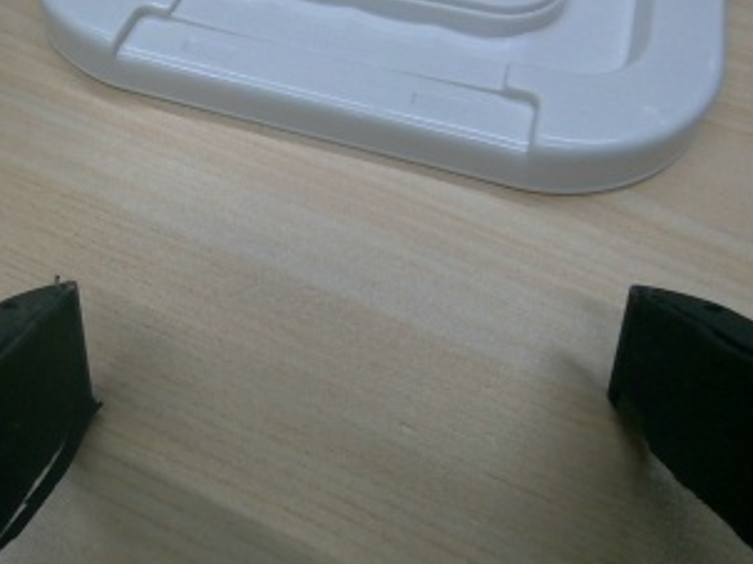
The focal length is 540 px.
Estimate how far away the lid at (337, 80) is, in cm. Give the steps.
Actual span ≈ 13.8 cm
Edges: (100, 80), (719, 80)
Apparent span = 719 − 100 = 619 px
Depth = focal length × actual span ÷ apparent span = 540 × 13.8 ÷ 619 = 12.0 cm
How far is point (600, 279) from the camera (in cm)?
10.7
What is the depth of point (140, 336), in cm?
10.2
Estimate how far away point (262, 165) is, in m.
0.120
